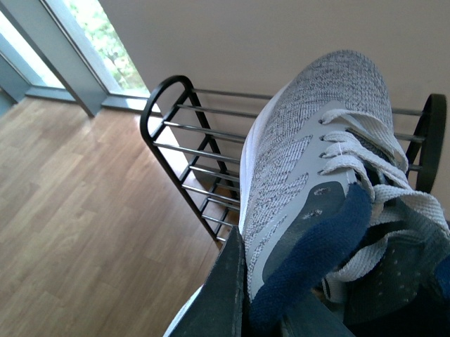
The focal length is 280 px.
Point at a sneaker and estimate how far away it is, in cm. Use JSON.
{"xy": [325, 187], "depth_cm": 8.4}
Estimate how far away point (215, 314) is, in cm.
6.0
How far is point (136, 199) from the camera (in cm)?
122.5
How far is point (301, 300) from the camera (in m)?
0.064
